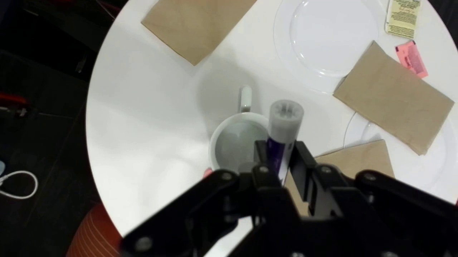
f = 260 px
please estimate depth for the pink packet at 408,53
44.5 centimeters
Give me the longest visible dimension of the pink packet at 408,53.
5.6 centimeters
